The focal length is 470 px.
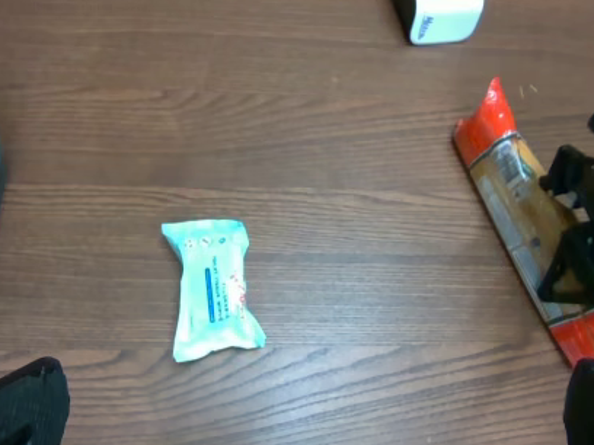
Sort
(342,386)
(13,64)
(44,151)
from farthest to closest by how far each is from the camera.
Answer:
(13,64)
(44,151)
(342,386)

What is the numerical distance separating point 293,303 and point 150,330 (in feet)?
0.431

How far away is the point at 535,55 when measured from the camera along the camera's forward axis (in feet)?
1.997

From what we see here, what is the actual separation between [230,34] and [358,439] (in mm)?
467

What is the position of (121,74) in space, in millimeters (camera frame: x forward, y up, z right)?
(533, 166, -197)

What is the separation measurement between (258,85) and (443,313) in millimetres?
322

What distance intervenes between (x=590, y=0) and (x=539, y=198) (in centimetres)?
41.9

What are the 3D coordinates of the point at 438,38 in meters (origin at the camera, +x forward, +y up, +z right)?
(0.591, 0.234, 0.180)

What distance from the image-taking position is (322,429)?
409 millimetres

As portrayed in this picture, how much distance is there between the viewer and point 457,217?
503mm

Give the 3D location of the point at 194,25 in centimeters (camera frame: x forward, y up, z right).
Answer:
(57.1, 23.9, -12.4)

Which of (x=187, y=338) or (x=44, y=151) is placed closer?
(x=187, y=338)

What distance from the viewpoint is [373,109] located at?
54.8cm

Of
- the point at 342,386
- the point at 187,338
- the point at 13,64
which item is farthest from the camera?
the point at 13,64

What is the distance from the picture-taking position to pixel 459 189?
517mm

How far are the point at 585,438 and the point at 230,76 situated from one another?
1.722 ft

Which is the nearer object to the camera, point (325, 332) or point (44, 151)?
point (325, 332)

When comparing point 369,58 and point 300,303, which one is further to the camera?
point 369,58

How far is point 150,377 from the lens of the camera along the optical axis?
1.353 feet

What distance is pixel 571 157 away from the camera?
0.413 m

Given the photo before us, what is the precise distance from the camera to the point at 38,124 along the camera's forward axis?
498 millimetres

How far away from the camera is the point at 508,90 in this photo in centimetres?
58.1

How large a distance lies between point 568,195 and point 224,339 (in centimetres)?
32.9
